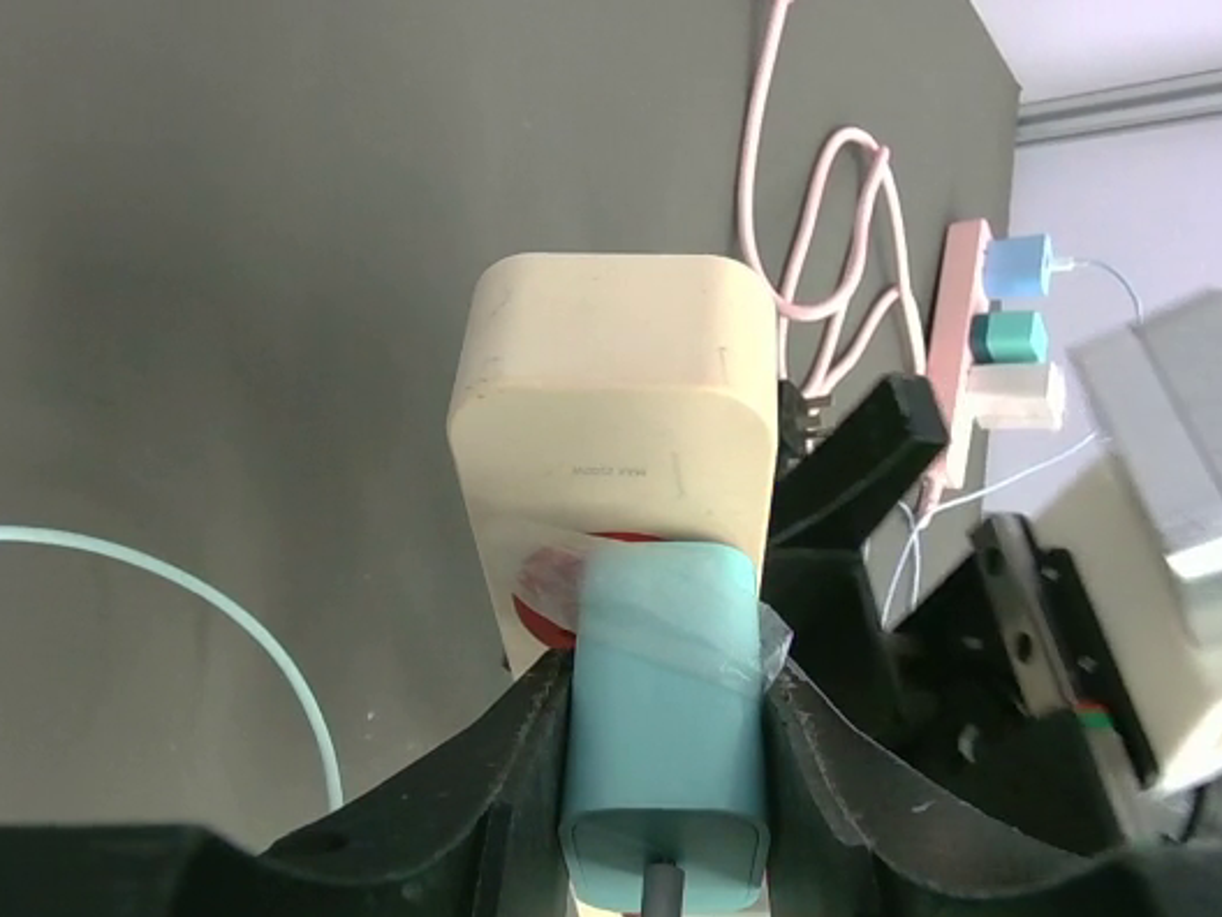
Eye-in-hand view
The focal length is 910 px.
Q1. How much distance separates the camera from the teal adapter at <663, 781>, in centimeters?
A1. Around 11.8 centimeters.

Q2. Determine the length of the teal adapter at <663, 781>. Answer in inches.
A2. Around 1.8 inches.

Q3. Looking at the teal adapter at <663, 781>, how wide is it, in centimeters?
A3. Around 2.6 centimeters.

